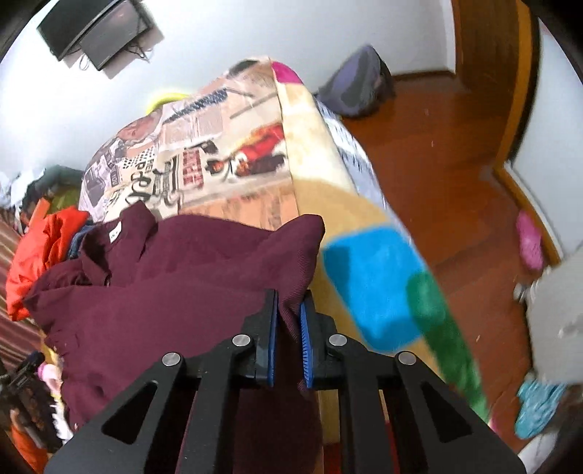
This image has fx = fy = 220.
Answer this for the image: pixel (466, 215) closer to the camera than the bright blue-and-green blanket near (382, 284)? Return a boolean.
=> false
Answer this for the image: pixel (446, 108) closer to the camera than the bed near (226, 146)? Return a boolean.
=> false
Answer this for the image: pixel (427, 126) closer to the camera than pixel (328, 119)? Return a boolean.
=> false
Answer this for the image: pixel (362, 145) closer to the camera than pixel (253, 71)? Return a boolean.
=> false
